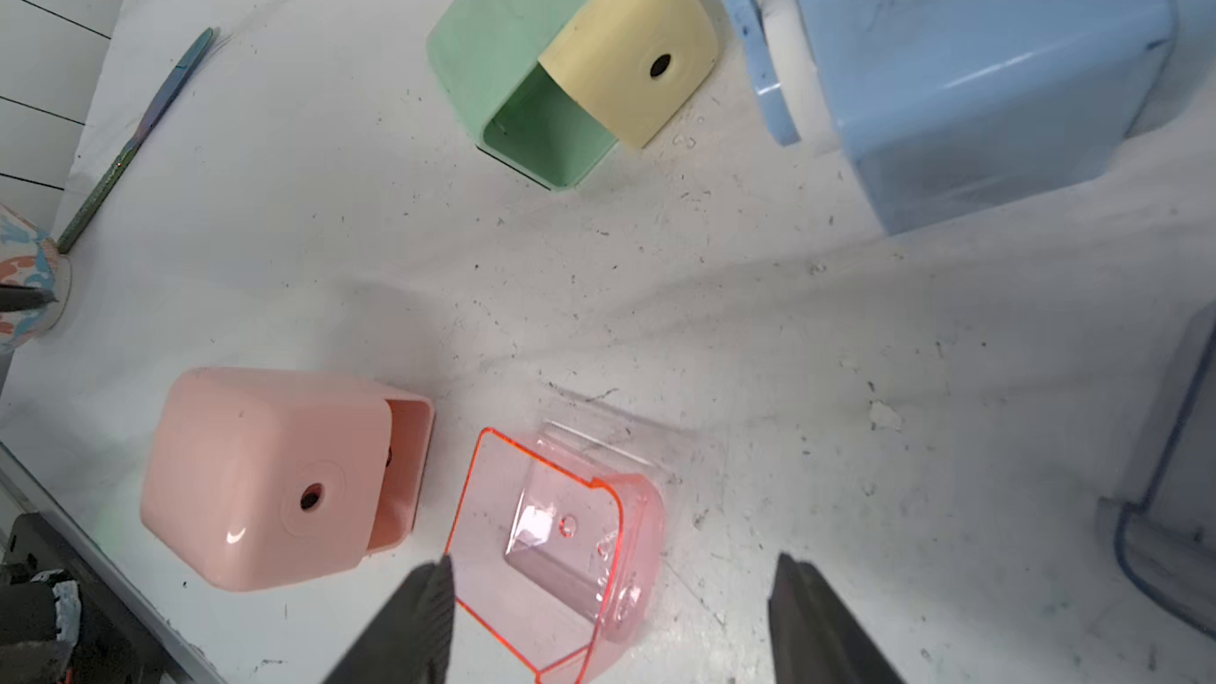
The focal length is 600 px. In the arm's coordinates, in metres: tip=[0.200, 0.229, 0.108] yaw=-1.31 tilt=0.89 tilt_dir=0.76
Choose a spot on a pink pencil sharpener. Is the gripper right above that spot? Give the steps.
Pink pencil sharpener: pixel (284, 477)
Where the gripper would land: (779, 527)
Gap right in the picture: about -0.131 m
Gap up in the picture: about 0.011 m
Picture right, in the arm's axes = (cos(yaw), sin(yaw)) = (cos(-1.31), sin(-1.31)) = (0.258, -0.966)
Picture up, in the arm's axes = (-sin(yaw), cos(yaw)) = (0.966, 0.258)
Move = gap right * picture right + gap up * picture up = -0.131 * (0.258, -0.966) + 0.011 * (0.966, 0.258) = (-0.023, 0.129) m
Goal = tip + move = (0.200, 0.229) + (-0.023, 0.129) = (0.177, 0.358) m
Distance to move = sqrt((-0.023)^2 + 0.129^2) = 0.131 m
Lined up (within 0.02 m)? 0.131 >= 0.02, so no
